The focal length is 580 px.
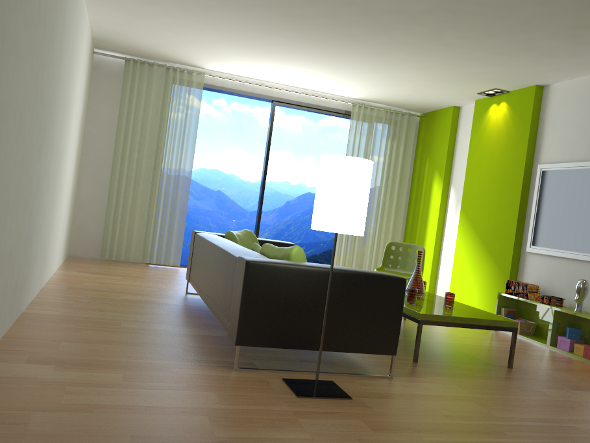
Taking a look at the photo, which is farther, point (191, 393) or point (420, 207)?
point (420, 207)

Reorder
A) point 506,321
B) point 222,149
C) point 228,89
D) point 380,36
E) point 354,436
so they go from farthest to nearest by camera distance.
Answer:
point 222,149, point 228,89, point 380,36, point 506,321, point 354,436

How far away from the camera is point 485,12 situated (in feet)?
14.5

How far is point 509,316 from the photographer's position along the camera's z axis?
237 inches

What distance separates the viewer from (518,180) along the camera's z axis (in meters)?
6.32

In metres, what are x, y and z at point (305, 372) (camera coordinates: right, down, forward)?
(0.06, 0.88, 3.35)

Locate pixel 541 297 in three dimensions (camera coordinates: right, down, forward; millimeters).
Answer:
(2372, 733, 5570)

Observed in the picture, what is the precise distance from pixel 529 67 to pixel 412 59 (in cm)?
113

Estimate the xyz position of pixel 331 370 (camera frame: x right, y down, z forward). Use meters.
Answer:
(0.23, 0.91, 3.51)

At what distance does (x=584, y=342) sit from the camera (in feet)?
17.3

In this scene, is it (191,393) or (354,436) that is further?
(191,393)

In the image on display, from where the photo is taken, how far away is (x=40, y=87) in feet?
11.4

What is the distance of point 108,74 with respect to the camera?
24.0 feet

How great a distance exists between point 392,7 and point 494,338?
313 cm

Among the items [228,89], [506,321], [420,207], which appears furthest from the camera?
[420,207]

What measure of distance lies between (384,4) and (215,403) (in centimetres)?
332

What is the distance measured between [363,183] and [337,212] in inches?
8.0

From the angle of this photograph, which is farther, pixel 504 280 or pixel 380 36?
pixel 504 280

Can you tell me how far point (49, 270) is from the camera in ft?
17.3

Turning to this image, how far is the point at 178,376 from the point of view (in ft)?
9.79

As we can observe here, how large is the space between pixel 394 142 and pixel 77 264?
464 centimetres

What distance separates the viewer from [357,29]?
5.19m

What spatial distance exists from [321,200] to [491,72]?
3835 mm
